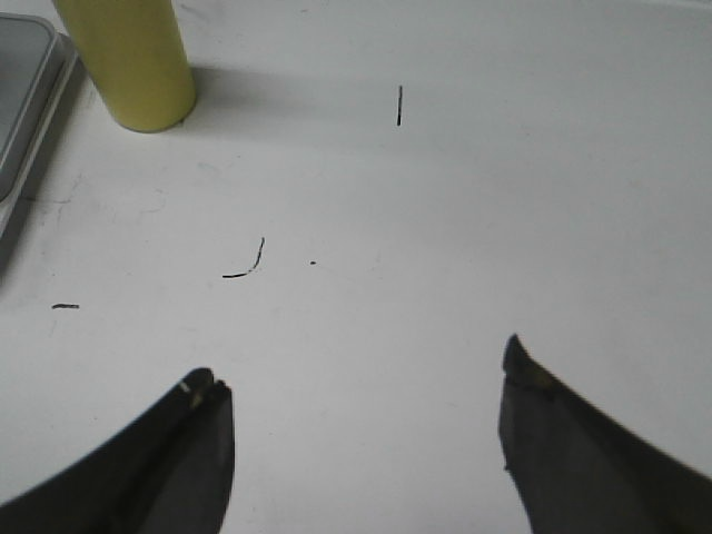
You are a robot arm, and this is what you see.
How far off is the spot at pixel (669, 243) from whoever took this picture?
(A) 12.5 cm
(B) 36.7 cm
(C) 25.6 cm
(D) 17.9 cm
(B)
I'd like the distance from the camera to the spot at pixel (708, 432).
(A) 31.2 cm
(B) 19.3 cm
(A)
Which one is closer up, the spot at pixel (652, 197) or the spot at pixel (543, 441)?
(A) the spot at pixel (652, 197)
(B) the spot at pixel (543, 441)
(B)
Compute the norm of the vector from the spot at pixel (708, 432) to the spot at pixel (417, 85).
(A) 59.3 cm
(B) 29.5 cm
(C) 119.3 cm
(B)
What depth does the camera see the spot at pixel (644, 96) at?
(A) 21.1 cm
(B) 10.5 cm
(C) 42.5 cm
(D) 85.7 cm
(C)
